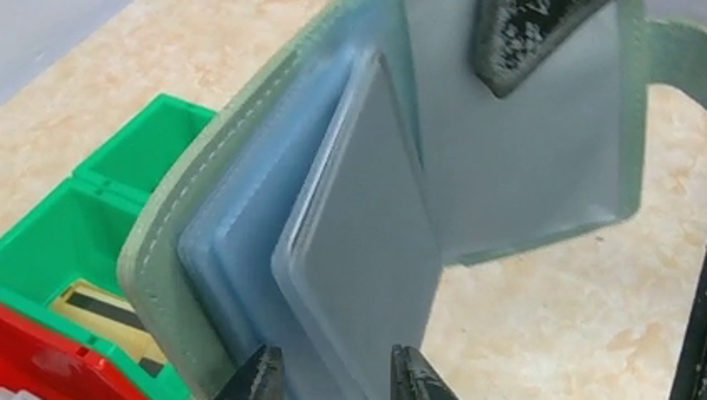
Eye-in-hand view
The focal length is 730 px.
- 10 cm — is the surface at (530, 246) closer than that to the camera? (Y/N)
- N.
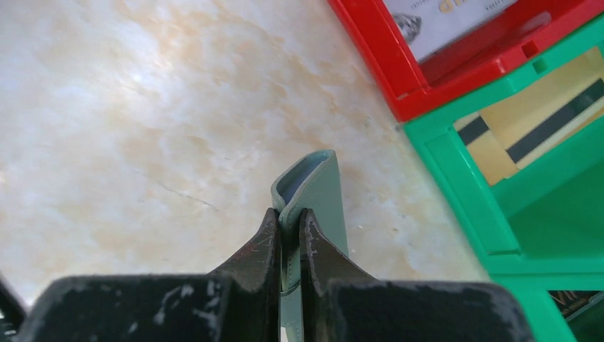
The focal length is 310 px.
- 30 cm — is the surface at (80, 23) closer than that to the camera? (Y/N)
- Y.
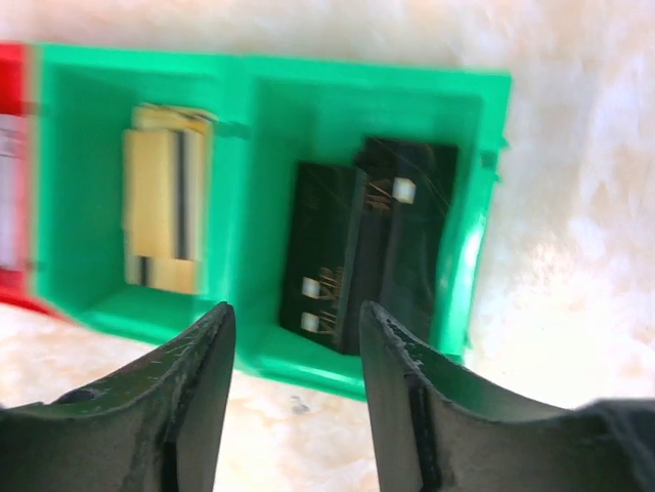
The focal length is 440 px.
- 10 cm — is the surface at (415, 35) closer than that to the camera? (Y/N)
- N.
